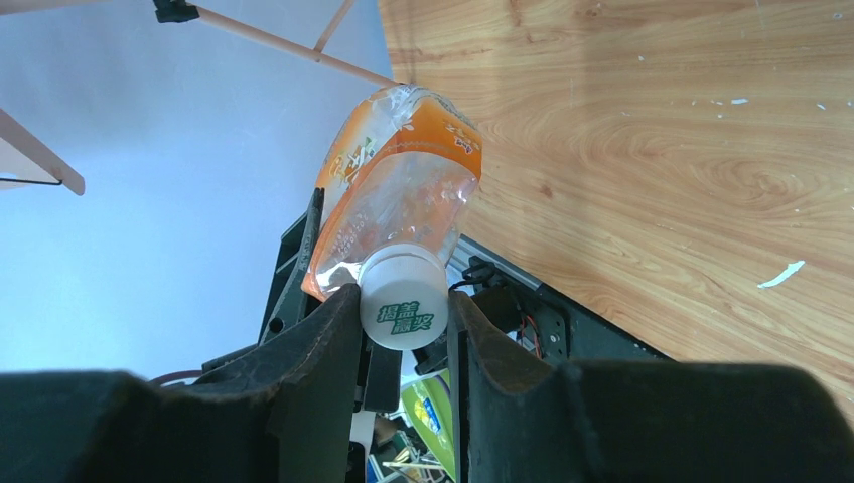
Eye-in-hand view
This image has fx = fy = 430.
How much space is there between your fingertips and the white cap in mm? approximately 13 millimetres
